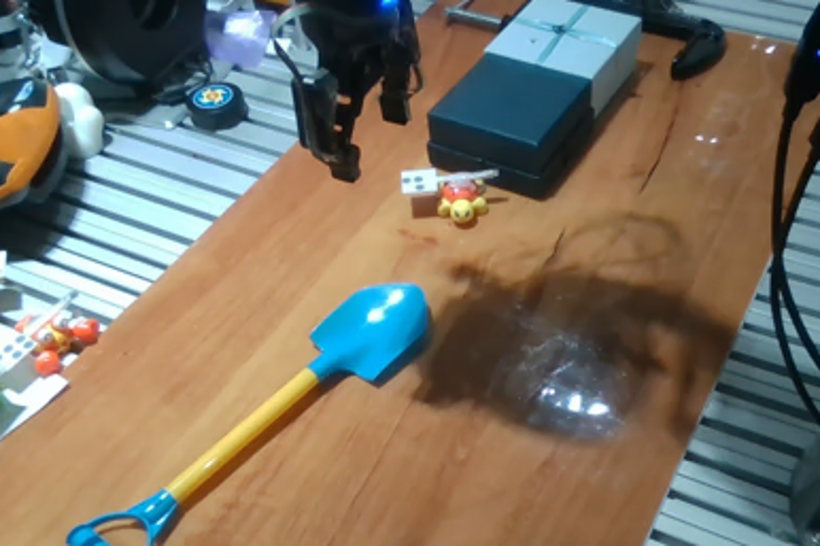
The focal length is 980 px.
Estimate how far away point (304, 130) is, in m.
0.756
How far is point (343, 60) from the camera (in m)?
0.741
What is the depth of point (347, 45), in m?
0.727
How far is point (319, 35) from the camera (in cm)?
72.7
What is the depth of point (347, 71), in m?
0.751
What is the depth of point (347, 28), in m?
0.717
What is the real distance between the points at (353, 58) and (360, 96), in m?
0.029
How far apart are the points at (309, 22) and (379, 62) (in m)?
0.078
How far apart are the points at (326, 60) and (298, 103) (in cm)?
3.9
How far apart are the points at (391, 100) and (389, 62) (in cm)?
6.3
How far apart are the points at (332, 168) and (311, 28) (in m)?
0.115
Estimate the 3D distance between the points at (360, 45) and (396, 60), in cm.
7.4
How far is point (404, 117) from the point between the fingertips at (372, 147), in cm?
4.3
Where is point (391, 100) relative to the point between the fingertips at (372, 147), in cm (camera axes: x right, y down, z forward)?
1.5, -4.3, 1.1
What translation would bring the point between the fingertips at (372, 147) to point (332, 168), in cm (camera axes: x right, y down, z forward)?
-2.7, 2.6, -4.4
